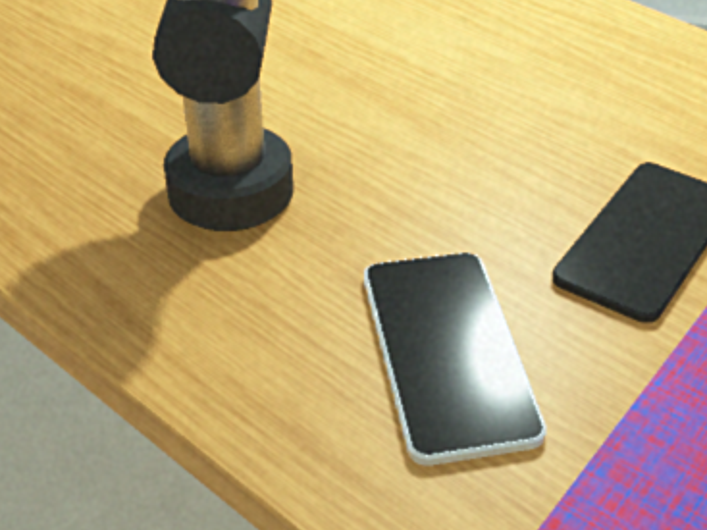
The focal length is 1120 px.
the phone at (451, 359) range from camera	649 mm.
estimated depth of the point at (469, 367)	644 mm.
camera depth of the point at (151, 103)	868 mm.
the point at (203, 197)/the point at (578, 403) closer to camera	The point at (578, 403).
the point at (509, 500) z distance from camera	585 mm.
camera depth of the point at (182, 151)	761 mm.
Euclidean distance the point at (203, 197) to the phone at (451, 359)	199 mm.
